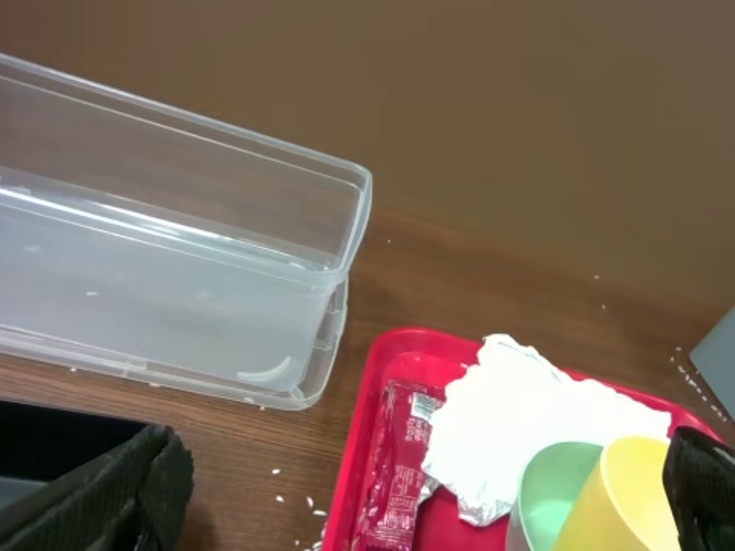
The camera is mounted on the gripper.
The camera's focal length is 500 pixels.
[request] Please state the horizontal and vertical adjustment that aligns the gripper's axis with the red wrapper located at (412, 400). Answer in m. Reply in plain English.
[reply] It's 0.011m to the left and 0.150m down in the gripper's frame.
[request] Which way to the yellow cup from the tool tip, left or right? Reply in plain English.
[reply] Right, no doubt.
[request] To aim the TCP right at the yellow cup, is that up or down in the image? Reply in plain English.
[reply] Move the hand down.
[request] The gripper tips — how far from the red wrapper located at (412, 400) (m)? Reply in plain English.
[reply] Approximately 0.246m.
